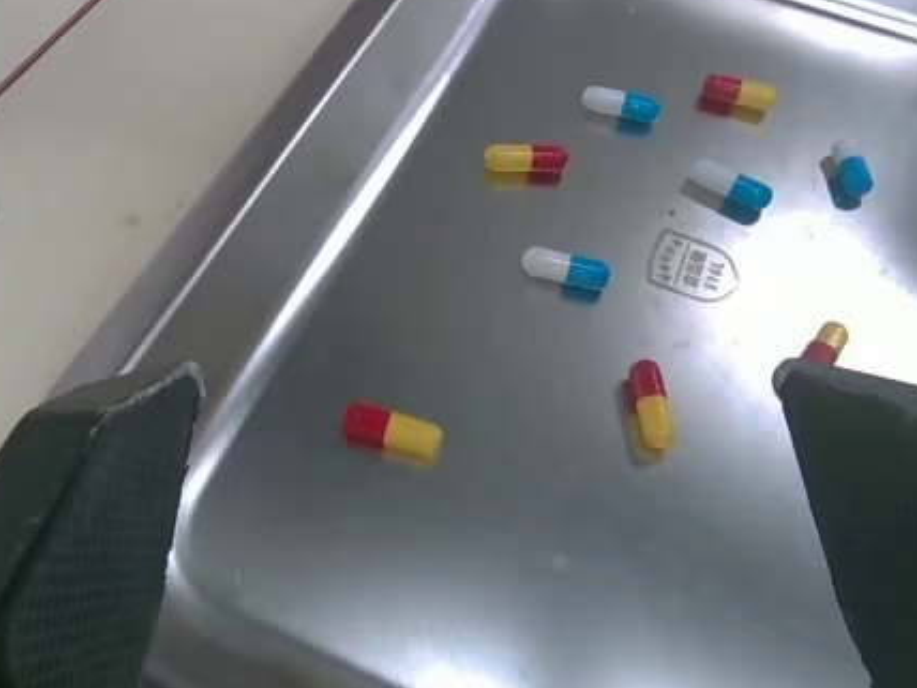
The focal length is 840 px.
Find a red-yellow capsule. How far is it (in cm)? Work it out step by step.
Pixel: (652, 406)
Endpoints: (640, 363), (663, 452)
Size in pixels = √((663 − 640)² + (452 − 363)²) = 92 px
Real size ≈ 2.1 cm
Depth = focal length × real size ÷ size in pixels = 840 × 2.1 ÷ 92 = 19.2 cm
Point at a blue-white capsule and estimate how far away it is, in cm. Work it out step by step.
Pixel: (712, 176)
Endpoints: (692, 169), (771, 203)
Size in pixels = √((771 − 692)² + (203 − 169)²) = 86 px
Real size ≈ 2.3 cm
Depth = focal length × real size ÷ size in pixels = 840 × 2.3 ÷ 86 = 22.5 cm
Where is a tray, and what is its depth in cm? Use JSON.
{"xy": [551, 626], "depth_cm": 16.5}
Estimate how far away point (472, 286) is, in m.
0.211
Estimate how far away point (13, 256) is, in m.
0.206
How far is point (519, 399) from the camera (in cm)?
19.4
